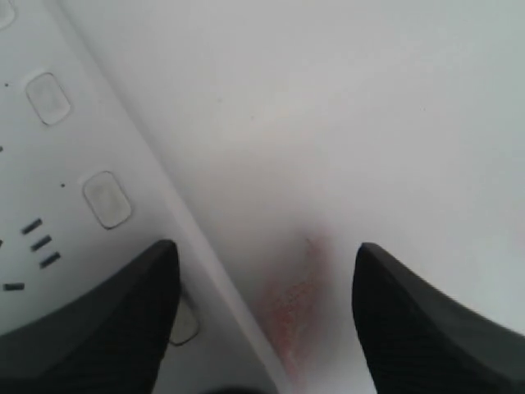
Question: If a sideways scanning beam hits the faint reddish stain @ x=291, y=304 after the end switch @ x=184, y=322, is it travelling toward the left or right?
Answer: right

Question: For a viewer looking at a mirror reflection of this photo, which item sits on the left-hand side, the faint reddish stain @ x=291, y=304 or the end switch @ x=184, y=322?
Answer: the faint reddish stain

